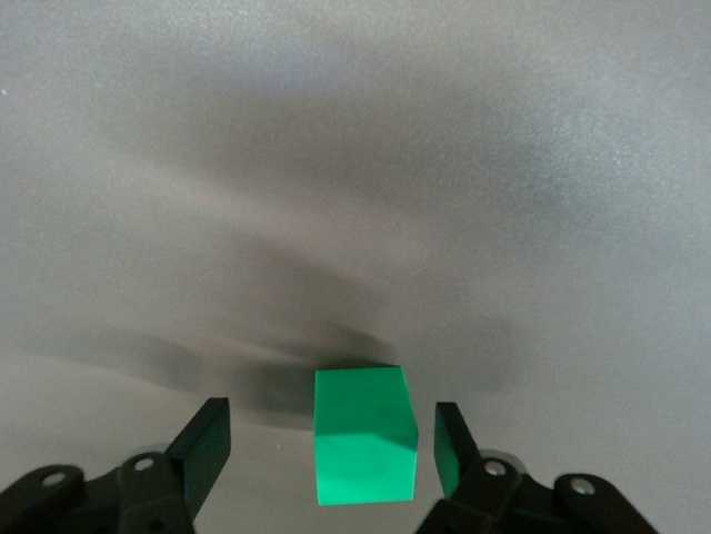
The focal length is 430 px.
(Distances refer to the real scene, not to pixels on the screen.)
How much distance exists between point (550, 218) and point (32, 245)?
0.165 m

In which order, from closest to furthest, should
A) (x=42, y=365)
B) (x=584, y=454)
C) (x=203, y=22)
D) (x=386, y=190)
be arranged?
1. (x=203, y=22)
2. (x=386, y=190)
3. (x=42, y=365)
4. (x=584, y=454)

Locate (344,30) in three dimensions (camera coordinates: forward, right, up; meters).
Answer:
(0.113, -0.004, 0.063)

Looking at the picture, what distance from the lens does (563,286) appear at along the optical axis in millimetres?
150

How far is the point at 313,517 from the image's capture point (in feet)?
0.643

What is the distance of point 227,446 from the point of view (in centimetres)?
15.4

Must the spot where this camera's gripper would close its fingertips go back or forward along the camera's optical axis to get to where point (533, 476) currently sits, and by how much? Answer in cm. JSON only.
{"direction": "forward", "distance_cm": 2.7}

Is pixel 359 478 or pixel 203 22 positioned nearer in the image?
pixel 203 22

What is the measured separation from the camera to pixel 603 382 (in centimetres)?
16.9

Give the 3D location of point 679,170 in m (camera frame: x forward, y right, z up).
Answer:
(0.133, 0.100, 0.031)

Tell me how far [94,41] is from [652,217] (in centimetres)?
17.2

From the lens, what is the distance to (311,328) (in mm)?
153

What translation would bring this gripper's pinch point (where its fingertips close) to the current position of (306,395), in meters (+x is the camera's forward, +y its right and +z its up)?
(0.002, -0.010, 0.014)

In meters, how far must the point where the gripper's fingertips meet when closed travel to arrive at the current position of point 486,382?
0.063

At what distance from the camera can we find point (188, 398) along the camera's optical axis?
16.3cm

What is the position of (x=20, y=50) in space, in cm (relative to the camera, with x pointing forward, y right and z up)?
(11.1, -8.8, 5.7)

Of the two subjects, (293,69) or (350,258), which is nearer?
(293,69)

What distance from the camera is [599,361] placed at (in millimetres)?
164

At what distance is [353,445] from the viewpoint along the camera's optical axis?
133mm

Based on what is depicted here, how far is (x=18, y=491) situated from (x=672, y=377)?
21.4cm

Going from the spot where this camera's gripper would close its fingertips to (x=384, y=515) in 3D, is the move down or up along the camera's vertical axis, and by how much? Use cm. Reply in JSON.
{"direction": "down", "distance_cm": 5.0}

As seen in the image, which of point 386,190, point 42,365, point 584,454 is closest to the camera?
point 386,190

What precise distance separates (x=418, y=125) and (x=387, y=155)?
12 mm

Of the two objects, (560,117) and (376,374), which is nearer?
(560,117)

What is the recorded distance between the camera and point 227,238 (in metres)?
0.136

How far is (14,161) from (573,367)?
19.9 centimetres

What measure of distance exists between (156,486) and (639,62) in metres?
0.166
